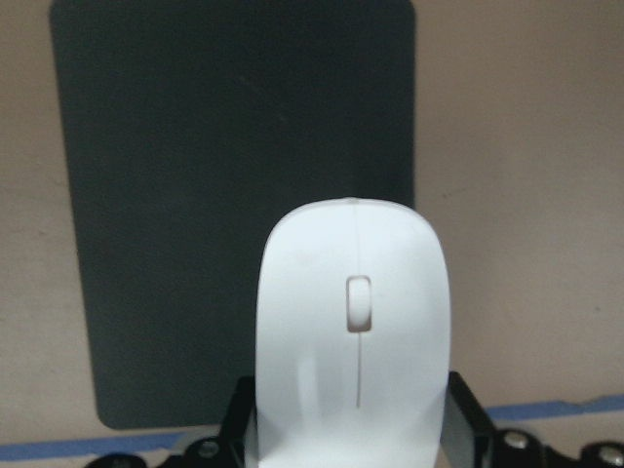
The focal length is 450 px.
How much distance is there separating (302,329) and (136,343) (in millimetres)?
129

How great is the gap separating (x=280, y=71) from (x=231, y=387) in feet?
0.523

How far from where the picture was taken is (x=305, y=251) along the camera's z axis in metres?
0.135

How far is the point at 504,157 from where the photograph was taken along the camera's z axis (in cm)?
22.4

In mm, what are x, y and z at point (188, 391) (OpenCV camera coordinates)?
(-67, 83, 233)

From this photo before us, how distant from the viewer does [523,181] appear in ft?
0.743

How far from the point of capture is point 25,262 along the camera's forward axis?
217mm

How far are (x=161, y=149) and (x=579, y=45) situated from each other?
207mm

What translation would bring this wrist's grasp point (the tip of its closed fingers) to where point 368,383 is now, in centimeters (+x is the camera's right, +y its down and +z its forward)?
(0.4, -1.4, -2.4)

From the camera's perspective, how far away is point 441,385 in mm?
139

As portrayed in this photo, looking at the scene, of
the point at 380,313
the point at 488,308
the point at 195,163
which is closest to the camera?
the point at 380,313

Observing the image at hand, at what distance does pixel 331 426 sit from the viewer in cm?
13.7

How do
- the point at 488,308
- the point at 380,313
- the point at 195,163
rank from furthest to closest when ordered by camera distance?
the point at 488,308, the point at 195,163, the point at 380,313

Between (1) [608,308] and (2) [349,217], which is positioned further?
(1) [608,308]

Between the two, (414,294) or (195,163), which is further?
(195,163)

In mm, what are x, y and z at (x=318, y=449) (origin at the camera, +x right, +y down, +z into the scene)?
(0, 68, 139)

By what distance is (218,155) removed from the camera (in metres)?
0.212

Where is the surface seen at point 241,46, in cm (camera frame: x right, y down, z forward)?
(-3.5, -8.5, 20.6)

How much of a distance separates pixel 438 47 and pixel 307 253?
0.136 m

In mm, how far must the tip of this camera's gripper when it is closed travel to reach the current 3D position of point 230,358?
90

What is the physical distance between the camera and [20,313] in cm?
22.1

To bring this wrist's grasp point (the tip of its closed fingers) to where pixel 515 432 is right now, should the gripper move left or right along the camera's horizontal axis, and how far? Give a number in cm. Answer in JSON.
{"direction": "right", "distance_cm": 4.0}

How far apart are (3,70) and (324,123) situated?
0.147 metres

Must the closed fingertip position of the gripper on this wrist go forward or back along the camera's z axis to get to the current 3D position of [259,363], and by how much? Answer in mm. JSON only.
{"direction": "back", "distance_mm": 23}

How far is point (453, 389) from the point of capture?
0.140 metres

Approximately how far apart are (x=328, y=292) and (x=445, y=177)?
116mm

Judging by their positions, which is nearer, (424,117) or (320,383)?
(320,383)
